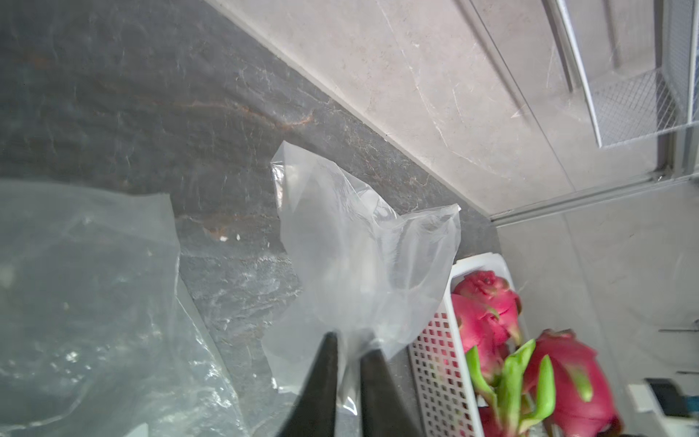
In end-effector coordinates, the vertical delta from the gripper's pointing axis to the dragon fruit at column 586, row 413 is 27.6 cm down.
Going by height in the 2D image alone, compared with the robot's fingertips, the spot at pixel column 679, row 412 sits lower.
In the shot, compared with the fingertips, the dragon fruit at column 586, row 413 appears lower.
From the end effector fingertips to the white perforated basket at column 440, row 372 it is 29.0 cm.
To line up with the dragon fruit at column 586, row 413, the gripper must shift right.
